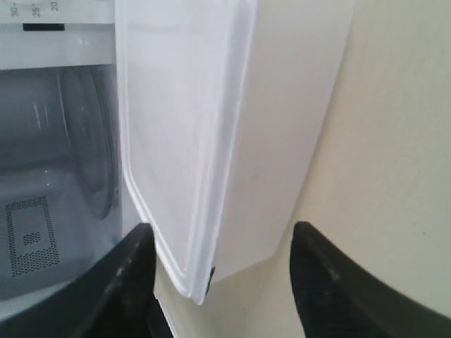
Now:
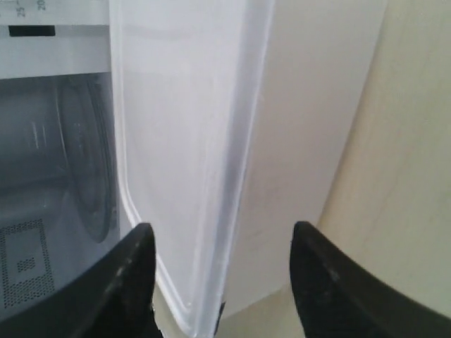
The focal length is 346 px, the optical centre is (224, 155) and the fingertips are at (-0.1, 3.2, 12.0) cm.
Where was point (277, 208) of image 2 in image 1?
[259, 190]
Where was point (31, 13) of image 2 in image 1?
[44, 12]
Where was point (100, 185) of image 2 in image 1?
[103, 167]
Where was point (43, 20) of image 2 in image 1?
[54, 19]
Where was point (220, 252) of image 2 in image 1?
[211, 226]
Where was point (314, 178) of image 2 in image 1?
[292, 165]
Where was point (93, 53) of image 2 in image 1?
[98, 47]
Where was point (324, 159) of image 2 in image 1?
[300, 149]
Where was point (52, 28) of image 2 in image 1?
[62, 25]
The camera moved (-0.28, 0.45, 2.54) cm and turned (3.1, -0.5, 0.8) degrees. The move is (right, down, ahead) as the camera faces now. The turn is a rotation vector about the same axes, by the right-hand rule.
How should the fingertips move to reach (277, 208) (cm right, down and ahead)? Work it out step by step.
In image 1: (259, 190)
Lens distortion: small
Without the rotation = (259, 190) rotated by (-3.1, 0.5, -0.8) degrees = (263, 209)
Parallax in x = 263 - 277 = -14 px
Pixels from centre = 263 - 224 = 39 px
Depth = (focal length · move right - pixels from centre · move ahead) / parallax = (346 · (-0.28) - 39 · 2.54) / (-14) = (-96.88 - 99.06) / (-14) = -195.94 / (-14) = 14.0 cm
Right of the camera = (x - centre x) · depth / focal length = (277 - 224) · 14.0 / 346 = 2.1 cm
Down from the camera = (y - centre y) · depth / focal length = (208 - 155) · 14.0 / 346 = 2.1 cm
From the fingertips = (right, down, depth) - fingertips = (2.1, 2.1, 14.0) - (-0.1, 3.2, 12.0) = (2.2, -1.1, 2.0) cm
Between the fingers? no
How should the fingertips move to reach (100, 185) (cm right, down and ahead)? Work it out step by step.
In image 1: (103, 167)
Lens distortion: small
Without the rotation = (103, 167) rotated by (-3.1, 0.5, -0.8) degrees = (106, 187)
Parallax in x = 106 - 100 = 6 px, too small to triangulate
Depth by eye ≈ 35.8 cm
Right of the camera = (x - centre x) · depth / focal length = (100 - 224) · 35.8 / 346 = -12.8 cm
Down from the camera = (y - centre y) · depth / focal length = (185 - 155) · 35.8 / 346 = 3.1 cm
From the fingertips = (right, down, depth) - fingertips = (-12.8, 3.1, 35.8) - (-0.1, 3.2, 12.0) = (-12.7, -0.1, 23.8) cm
Between the fingers? no
